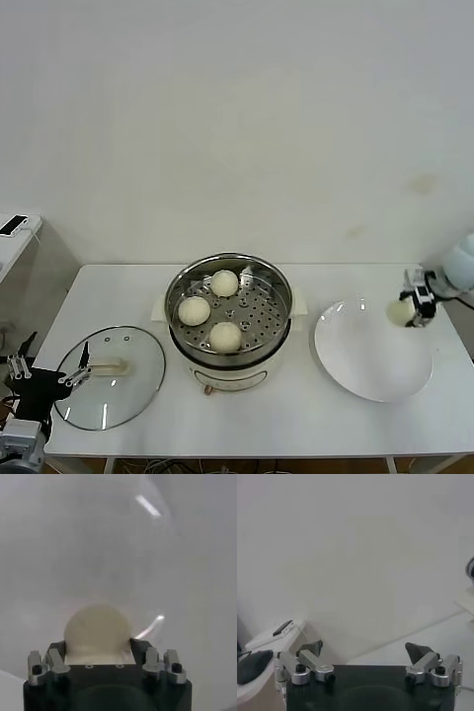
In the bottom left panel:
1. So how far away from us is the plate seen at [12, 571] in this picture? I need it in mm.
The depth is 253 millimetres.
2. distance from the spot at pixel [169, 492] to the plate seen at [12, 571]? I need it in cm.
Just about 25.8 centimetres.
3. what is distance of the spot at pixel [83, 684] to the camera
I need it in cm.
It's 14.0 centimetres away.
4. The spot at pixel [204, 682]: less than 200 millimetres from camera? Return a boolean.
False
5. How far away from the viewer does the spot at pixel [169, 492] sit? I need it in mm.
Close to 337 millimetres.
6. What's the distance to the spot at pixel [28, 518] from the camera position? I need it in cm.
Maybe 25.6 centimetres.
